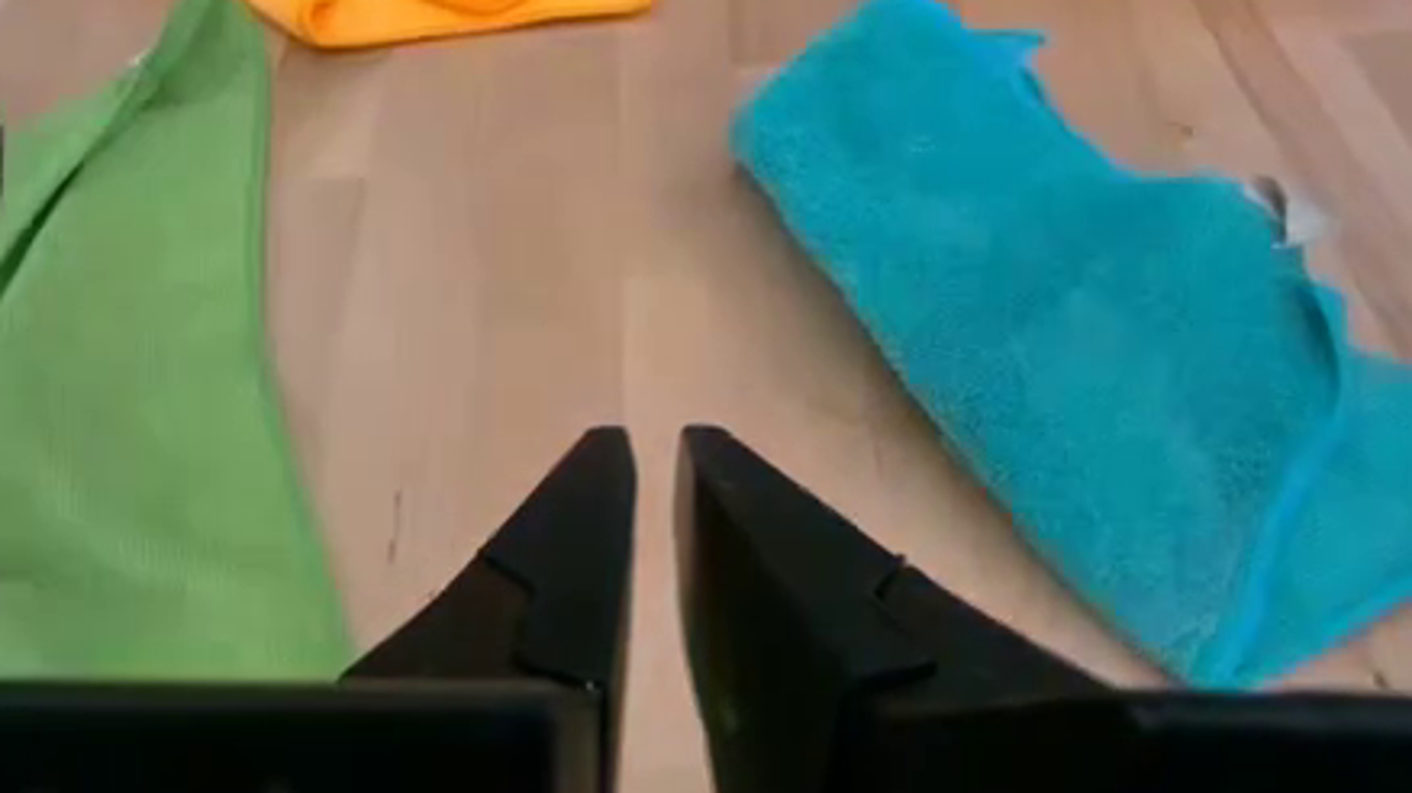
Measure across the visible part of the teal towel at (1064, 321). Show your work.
Physical size ≈ 23.0 cm
Opposite edges: (765, 89), (1411, 591)
Size in pixels = √((1411 − 765)² + (591 − 89)²) = 818 px
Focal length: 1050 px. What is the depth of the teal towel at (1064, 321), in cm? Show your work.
Distance = focal length × physical size ÷ size in pixels = 1050 × 23.0 ÷ 818 = 29.5 cm
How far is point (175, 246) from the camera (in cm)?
35.9
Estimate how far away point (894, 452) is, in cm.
30.1
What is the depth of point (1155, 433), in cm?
27.6
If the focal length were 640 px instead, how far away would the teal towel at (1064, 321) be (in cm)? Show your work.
Distance = focal length × physical size ÷ size in pixels = 640 × 23.0 ÷ 818 = 18.0 cm
